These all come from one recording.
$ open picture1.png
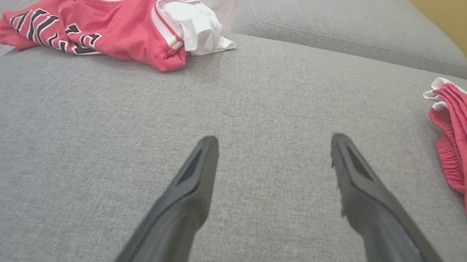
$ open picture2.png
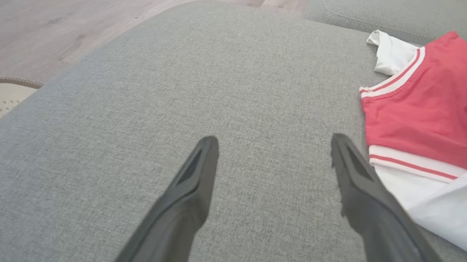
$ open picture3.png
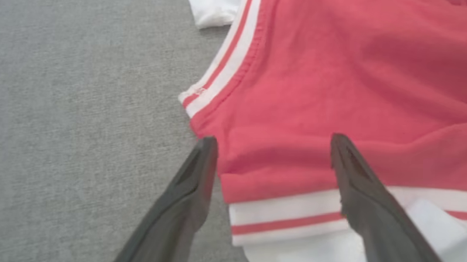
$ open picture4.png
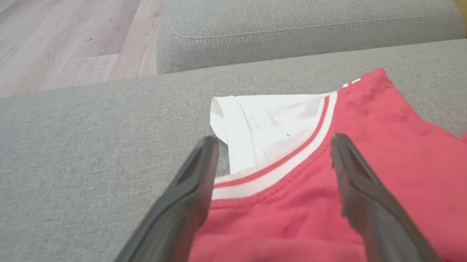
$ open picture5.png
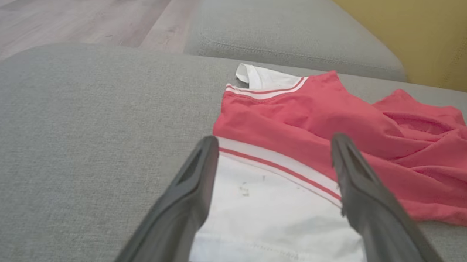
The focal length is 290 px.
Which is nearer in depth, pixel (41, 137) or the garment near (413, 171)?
The garment near (413, 171) is nearer.
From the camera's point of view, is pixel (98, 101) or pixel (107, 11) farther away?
Pixel (107, 11) is the farther one.
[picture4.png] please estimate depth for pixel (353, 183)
I'd estimate 0.078 metres.
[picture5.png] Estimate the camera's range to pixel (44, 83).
It's 0.346 metres away.
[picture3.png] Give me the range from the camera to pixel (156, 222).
I'd estimate 0.073 metres.
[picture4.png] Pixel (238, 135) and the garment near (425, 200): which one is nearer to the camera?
It looks like the garment near (425, 200) is nearer.
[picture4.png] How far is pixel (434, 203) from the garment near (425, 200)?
It's about 0.004 metres.
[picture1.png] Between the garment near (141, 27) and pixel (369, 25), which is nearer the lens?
The garment near (141, 27) is closer.
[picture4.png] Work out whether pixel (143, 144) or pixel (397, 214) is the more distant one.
Looks like pixel (143, 144).
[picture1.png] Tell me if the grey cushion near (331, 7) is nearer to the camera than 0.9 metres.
Yes.
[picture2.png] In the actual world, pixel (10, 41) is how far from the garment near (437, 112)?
About 1.255 metres apart.
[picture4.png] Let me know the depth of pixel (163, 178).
0.199 metres from the camera.
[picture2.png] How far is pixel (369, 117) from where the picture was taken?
It's 0.244 metres away.
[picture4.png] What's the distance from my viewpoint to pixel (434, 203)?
Maybe 0.125 metres.
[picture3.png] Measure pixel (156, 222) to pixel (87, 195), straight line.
Around 0.083 metres.
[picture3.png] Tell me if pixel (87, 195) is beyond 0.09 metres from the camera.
Yes.
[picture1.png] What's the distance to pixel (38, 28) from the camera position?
Somewhere near 0.319 metres.
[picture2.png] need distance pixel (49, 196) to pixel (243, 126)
That's roughly 0.144 metres.
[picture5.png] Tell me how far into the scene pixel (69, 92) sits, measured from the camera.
0.334 metres or so.
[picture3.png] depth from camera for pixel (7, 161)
0.153 metres or so.
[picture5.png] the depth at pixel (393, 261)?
Approximately 0.059 metres.
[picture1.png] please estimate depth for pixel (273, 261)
Depth: 0.169 metres.
